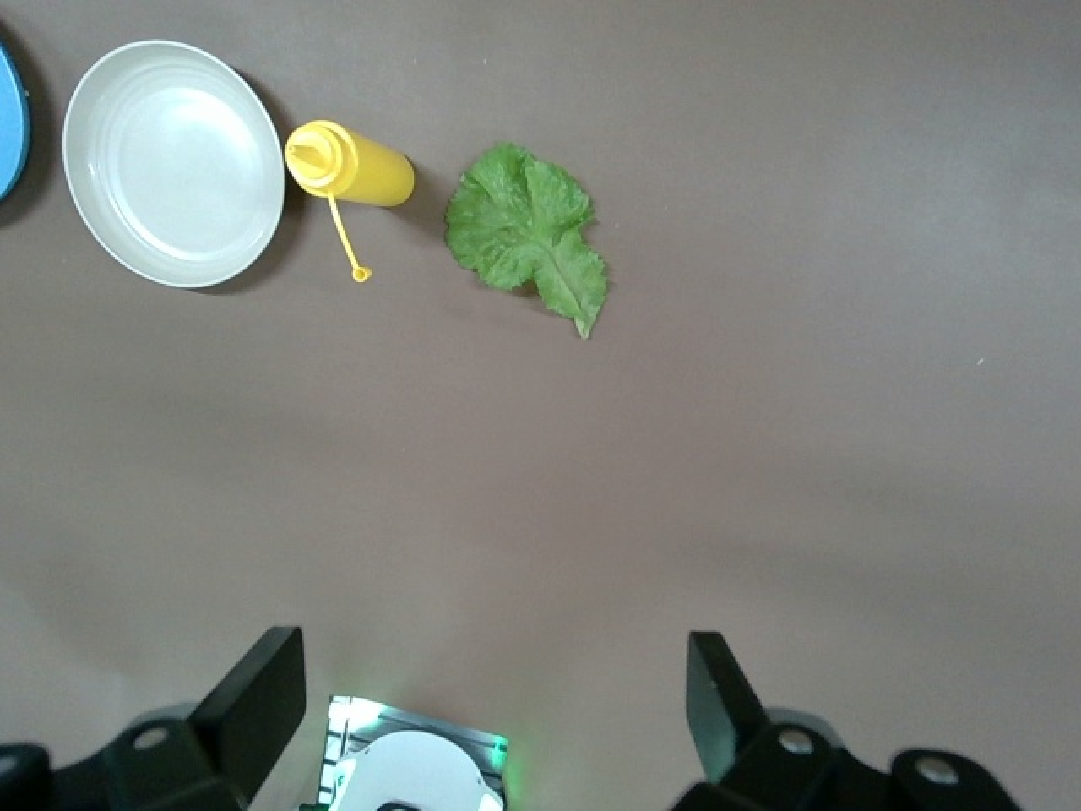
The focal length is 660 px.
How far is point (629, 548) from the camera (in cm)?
62.4
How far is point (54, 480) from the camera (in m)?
0.671
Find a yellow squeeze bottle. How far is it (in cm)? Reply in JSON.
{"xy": [335, 164], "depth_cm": 41.7}
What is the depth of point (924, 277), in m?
0.536
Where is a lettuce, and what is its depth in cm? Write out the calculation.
Pixel: (519, 212)
Edges: (457, 188), (603, 270)
Span in pixels = √((603 − 457)² + (270 − 188)²) = 167 px
Real span ≈ 14.1 cm
Depth = focal length × real span ÷ span in pixels = 660 × 14.1 ÷ 167 = 55.7 cm
